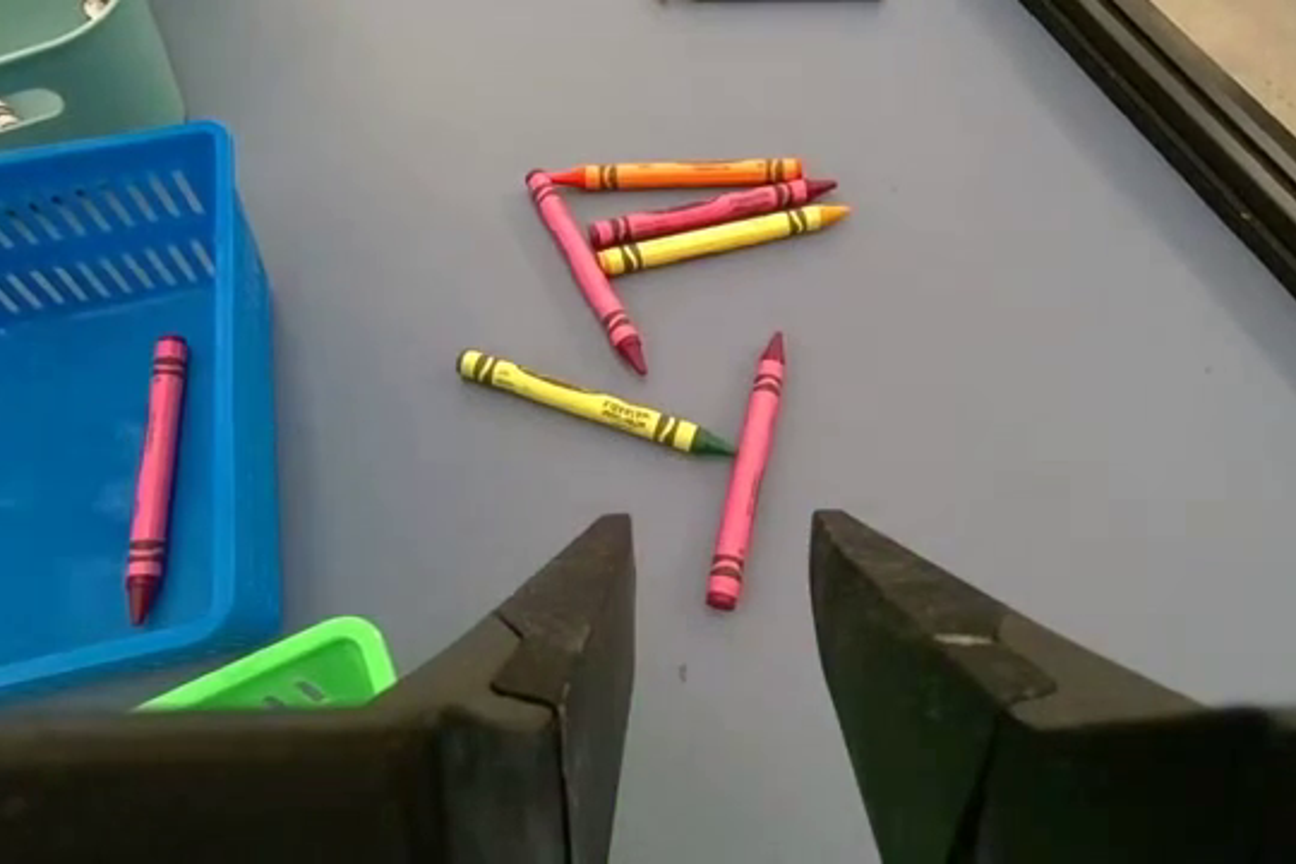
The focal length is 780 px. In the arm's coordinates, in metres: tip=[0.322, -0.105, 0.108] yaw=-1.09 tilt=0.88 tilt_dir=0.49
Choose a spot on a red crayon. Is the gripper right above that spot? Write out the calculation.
Red crayon: pixel (171, 361)
Spot straight below the gripper: (688, 709)
Gap right in the image ≈ -0.161 m
Gap up in the image ≈ 0.101 m
Image right, in the arm's axes = (cos(yaw), sin(yaw)) = (cos(-1.09), sin(-1.09)) = (0.462, -0.887)
Image up, in the arm's axes = (-sin(yaw), cos(yaw)) = (0.887, 0.462)
Move = gap right * image right + gap up * image up = -0.161 * (0.462, -0.887) + 0.101 * (0.887, 0.462) = (0.015, 0.189) m
Target = tip + move = (0.322, -0.105) + (0.015, 0.189) = (0.337, 0.084) m
Length of the move = sqrt(0.015^2 + 0.189^2) = 0.190 m
Lined up (within 0.02 m)? 0.190 >= 0.02, so no
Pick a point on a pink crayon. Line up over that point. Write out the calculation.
Pink crayon: pixel (726, 579)
Spot straight below the gripper: (688, 709)
Gap right in the image ≈ 0.010 m
Gap up in the image ≈ 0.033 m
Image right, in the arm's axes = (cos(yaw), sin(yaw)) = (cos(-1.09), sin(-1.09)) = (0.462, -0.887)
Image up, in the arm's axes = (-sin(yaw), cos(yaw)) = (0.887, 0.462)
Move = gap right * image right + gap up * image up = 0.010 * (0.462, -0.887) + 0.033 * (0.887, 0.462) = (0.034, 0.006) m
Target = tip + move = (0.322, -0.105) + (0.034, 0.006) = (0.356, -0.099) m
Length of the move = sqrt(0.034^2 + 0.006^2) = 0.035 m
Lined up to begin with (within 0.02 m)? 0.035 >= 0.02, so no
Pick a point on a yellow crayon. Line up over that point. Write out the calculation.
Yellow crayon: pixel (625, 260)
Spot straight below the gripper: (688, 709)
Gap right in the image ≈ -0.019 m
Gap up in the image ≈ 0.143 m
Image right, in the arm's axes = (cos(yaw), sin(yaw)) = (cos(-1.09), sin(-1.09)) = (0.462, -0.887)
Image up, in the arm's axes = (-sin(yaw), cos(yaw)) = (0.887, 0.462)
Move = gap right * image right + gap up * image up = -0.019 * (0.462, -0.887) + 0.143 * (0.887, 0.462) = (0.118, 0.083) m
Target = tip + move = (0.322, -0.105) + (0.118, 0.083) = (0.440, -0.022) m
Length of the move = sqrt(0.118^2 + 0.083^2) = 0.144 m
Lined up to begin with (within 0.02 m)? 0.144 >= 0.02, so no
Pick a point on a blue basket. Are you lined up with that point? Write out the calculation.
Blue basket: pixel (68, 250)
Spot straight below the gripper: (688, 709)
Gap right in the image ≈ -0.192 m
Gap up in the image ≈ 0.129 m
Image right, in the arm's axes = (cos(yaw), sin(yaw)) = (cos(-1.09), sin(-1.09)) = (0.462, -0.887)
Image up, in the arm's axes = (-sin(yaw), cos(yaw)) = (0.887, 0.462)
Move = gap right * image right + gap up * image up = -0.192 * (0.462, -0.887) + 0.129 * (0.887, 0.462) = (0.026, 0.230) m
Target = tip + move = (0.322, -0.105) + (0.026, 0.230) = (0.348, 0.125) m
Length of the move = sqrt(0.026^2 + 0.230^2) = 0.231 m
Lined up (within 0.02 m)? 0.231 >= 0.02, so no
